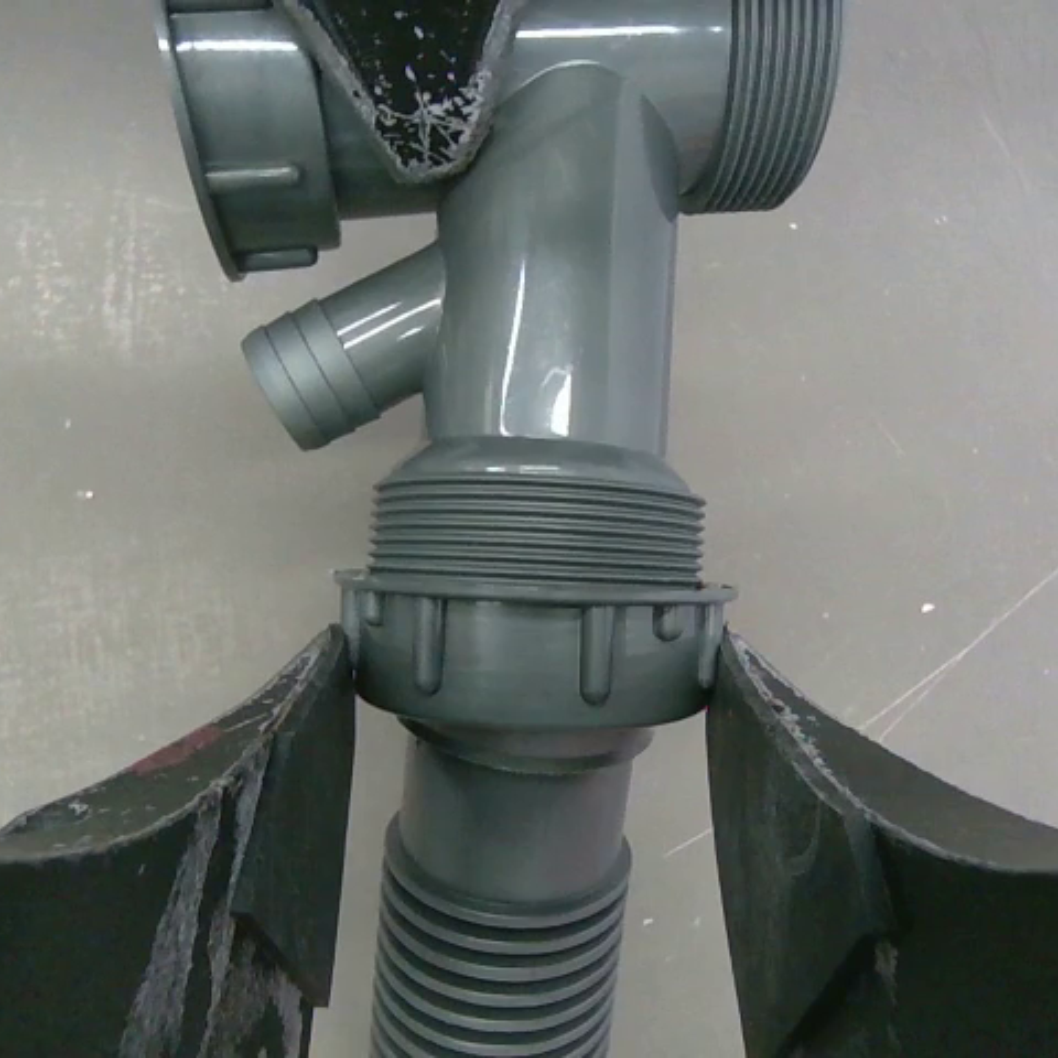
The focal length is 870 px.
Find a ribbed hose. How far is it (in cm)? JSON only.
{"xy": [483, 979], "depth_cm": 13.3}
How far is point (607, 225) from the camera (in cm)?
13.5
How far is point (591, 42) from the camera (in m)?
0.133
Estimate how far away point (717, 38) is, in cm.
13.5
